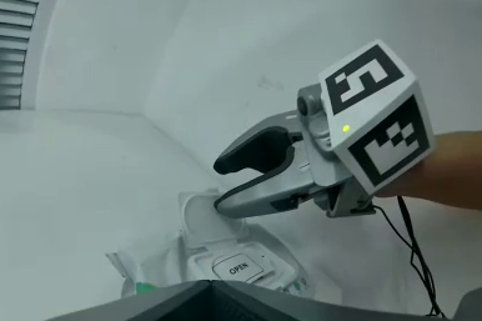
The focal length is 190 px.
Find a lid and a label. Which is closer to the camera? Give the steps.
Lid: at (205, 227), depth ≈ 17.9 cm
Label: at (235, 267), depth ≈ 15.8 cm
Comparison: 15.8 < 17.9
Closer to the camera: label
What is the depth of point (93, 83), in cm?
36.3
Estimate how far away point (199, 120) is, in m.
0.413
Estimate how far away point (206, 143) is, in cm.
41.0
